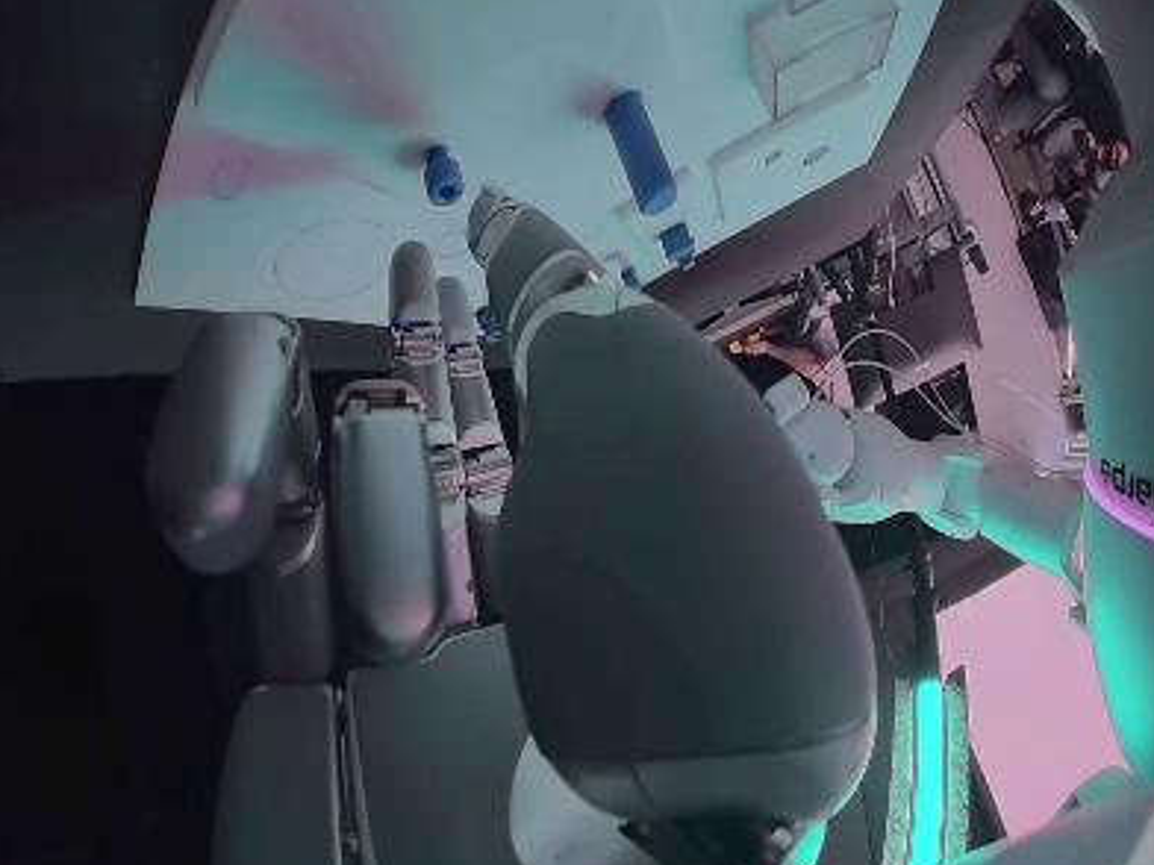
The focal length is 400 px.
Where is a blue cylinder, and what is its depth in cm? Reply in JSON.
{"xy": [655, 189], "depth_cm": 13.1}
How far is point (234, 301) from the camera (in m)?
0.164
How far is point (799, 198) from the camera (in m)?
0.322
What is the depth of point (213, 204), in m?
0.110
